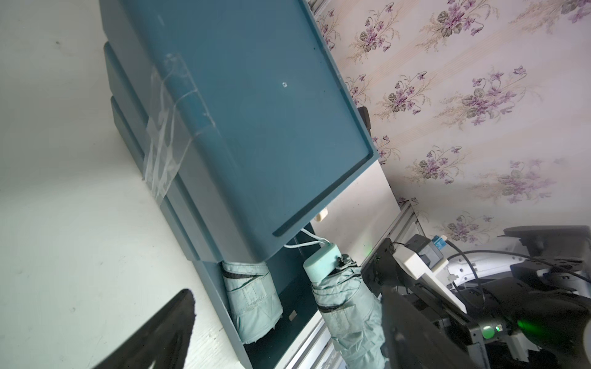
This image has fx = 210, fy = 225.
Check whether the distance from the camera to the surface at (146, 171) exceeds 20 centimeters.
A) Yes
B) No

A

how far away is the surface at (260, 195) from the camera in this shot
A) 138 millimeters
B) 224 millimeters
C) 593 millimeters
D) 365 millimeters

A

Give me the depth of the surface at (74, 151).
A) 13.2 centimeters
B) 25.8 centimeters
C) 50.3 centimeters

B

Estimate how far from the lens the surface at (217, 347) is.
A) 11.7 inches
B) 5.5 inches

A

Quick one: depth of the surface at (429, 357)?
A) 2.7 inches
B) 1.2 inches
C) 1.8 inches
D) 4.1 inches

A

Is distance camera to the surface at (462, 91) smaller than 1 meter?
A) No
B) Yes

B

